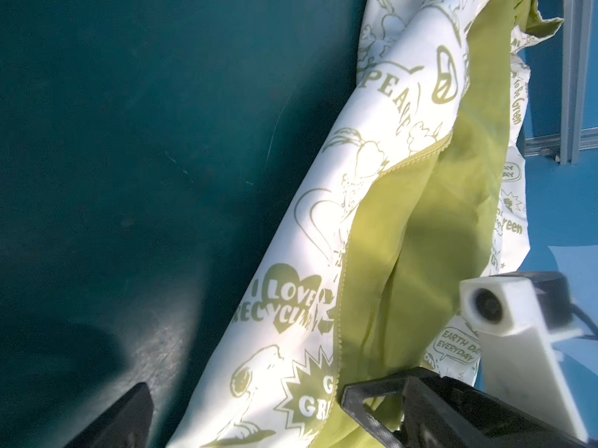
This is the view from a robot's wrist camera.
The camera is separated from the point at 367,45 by 185mm.
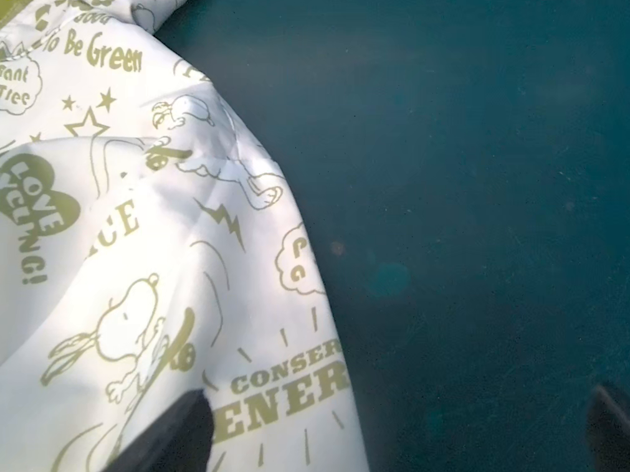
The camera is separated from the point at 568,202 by 193mm.
